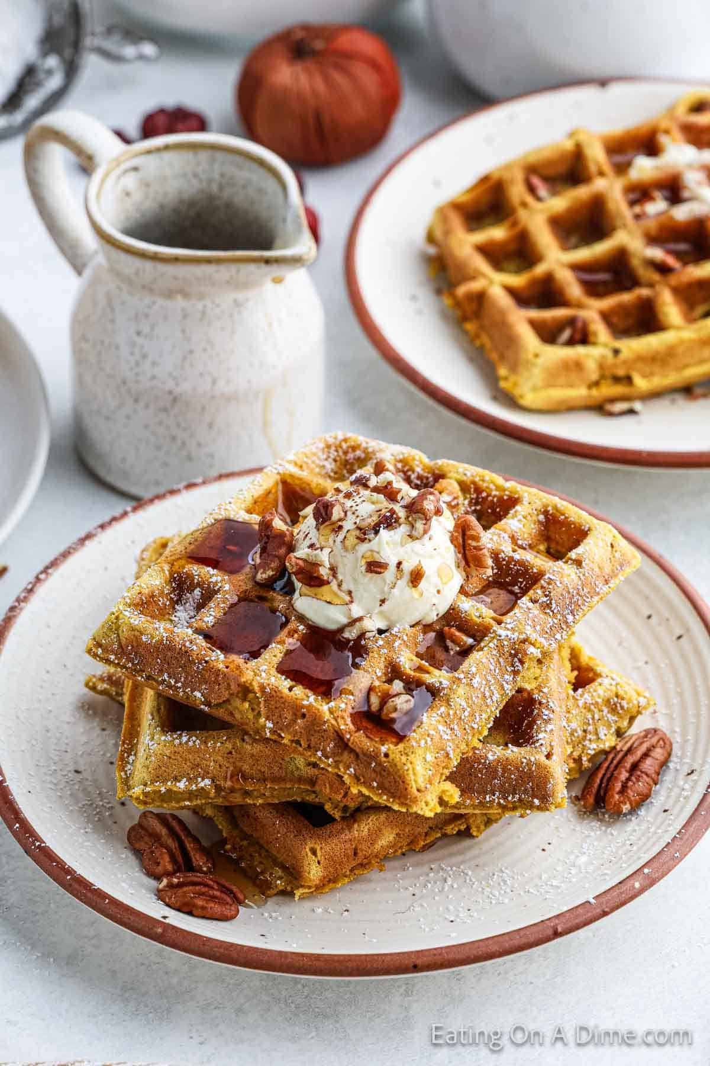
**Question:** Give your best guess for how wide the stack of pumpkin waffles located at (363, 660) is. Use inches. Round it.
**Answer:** roughly 5in

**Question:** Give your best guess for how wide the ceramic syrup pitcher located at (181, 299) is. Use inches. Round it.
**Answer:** roughly 4in

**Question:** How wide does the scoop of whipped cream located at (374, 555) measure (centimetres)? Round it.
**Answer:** roughly 4cm

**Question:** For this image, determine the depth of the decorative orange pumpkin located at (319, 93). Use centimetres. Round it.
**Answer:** roughly 73cm

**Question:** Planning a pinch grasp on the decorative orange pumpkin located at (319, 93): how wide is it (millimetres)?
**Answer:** roughly 61mm

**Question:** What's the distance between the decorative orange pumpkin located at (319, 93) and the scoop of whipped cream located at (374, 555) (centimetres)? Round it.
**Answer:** roughly 31cm

